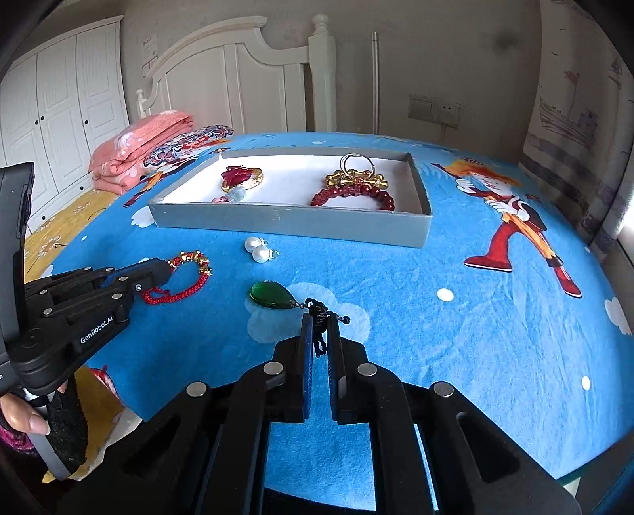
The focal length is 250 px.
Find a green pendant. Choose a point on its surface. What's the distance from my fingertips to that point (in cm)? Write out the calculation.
Where the fingertips would meet: at (320, 329), depth ≈ 12.9 cm
Green pendant: at (272, 295), depth ≈ 16.0 cm
Forward = object depth − fingertip depth = 16.0 − 12.9 = 3.1 cm
Right of the fingertips ≈ -3.2 cm
Down from the fingertips ≈ -1.4 cm
Distance = √(forward² + right² + down²) = √(3.1² + (-3.2)² + (-1.4)²) = 4.7 cm
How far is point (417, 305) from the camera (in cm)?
15.3
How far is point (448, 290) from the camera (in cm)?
16.0
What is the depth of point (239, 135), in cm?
53.8
